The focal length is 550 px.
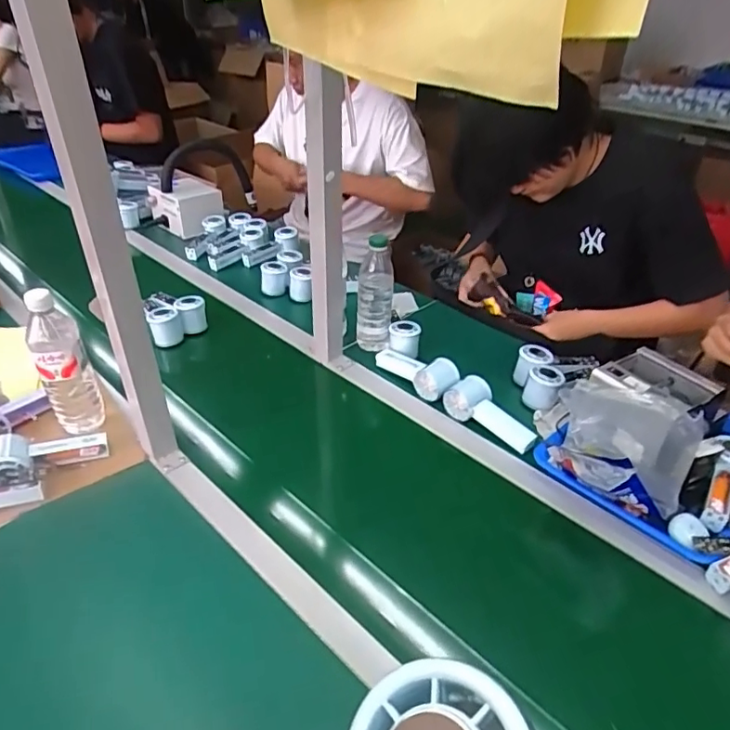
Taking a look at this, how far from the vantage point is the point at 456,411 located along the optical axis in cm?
86.7

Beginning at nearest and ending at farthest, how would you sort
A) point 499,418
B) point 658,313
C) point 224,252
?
point 499,418, point 658,313, point 224,252

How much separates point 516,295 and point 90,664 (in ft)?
3.264

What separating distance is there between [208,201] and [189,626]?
1.000 m

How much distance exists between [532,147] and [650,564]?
739mm

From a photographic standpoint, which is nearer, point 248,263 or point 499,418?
point 499,418

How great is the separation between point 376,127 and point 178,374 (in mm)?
1019

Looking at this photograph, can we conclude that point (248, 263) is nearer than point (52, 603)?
No

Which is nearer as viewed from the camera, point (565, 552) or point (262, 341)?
point (565, 552)

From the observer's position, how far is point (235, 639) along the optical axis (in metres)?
0.777

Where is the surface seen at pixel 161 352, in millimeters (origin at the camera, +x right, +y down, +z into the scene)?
(-380, -23, 1034)

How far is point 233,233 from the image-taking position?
1.371m

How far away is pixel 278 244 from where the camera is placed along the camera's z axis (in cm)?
131.8

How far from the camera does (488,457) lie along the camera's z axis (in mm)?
846

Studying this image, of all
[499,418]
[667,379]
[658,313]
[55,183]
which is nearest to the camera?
[667,379]

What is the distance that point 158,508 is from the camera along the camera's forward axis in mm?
802

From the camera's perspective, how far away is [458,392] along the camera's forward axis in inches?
34.47

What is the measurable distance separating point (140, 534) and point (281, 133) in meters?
1.451

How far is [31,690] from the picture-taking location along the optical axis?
0.756 metres

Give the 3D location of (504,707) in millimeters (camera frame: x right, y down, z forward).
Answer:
(42, 102, 166)

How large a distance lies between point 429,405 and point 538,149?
53.6cm

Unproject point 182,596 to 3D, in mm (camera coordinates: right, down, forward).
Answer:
(-260, 331, 791)

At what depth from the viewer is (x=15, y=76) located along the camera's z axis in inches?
83.92
